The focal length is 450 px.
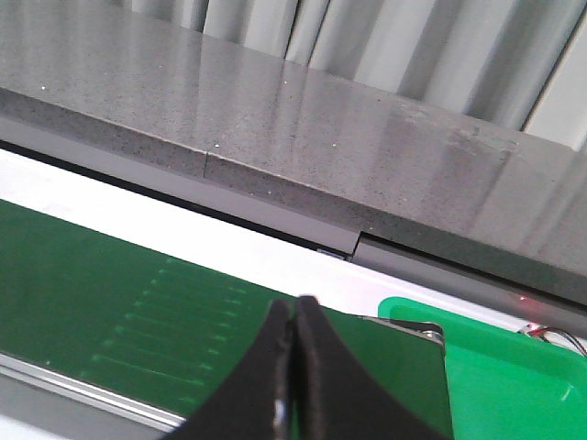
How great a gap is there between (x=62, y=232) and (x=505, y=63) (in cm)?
94.5

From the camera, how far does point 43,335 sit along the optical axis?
0.329 meters

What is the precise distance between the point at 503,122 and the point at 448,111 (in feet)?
0.431

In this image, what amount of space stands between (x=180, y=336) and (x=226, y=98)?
0.493 m

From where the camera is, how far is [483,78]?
3.312ft

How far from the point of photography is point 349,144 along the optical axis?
716 millimetres

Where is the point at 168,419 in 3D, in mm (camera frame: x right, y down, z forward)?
(-88, 142, 308)

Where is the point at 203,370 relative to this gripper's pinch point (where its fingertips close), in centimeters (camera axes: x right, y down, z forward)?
(-7.1, 8.8, 22.1)

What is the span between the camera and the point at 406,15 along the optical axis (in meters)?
0.990

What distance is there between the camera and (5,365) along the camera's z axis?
32.3cm

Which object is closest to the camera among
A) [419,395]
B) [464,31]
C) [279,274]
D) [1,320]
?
[1,320]

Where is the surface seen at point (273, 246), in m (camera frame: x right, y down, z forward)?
(-0.031, 0.048, 0.600)

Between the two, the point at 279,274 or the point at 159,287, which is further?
the point at 279,274

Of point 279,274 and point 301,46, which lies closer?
point 279,274

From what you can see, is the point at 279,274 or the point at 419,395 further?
the point at 279,274

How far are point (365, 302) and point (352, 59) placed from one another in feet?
2.287

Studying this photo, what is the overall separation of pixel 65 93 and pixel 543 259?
66.6cm

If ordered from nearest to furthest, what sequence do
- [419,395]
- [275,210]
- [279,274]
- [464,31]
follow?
[419,395] < [279,274] < [275,210] < [464,31]

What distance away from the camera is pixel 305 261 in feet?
1.926

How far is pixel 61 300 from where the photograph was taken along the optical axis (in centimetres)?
36.0

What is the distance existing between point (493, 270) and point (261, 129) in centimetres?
37.8

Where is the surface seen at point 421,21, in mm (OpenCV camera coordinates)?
(271, -412, 986)

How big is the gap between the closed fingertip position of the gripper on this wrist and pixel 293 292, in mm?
422

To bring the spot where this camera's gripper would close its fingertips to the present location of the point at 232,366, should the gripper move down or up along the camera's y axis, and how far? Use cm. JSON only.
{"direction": "down", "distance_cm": 8.8}

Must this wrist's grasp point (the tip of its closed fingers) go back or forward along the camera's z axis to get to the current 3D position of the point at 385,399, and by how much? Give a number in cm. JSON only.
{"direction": "back", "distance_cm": 4.7}

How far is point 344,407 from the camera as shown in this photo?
6.8cm

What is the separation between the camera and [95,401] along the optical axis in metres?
0.314
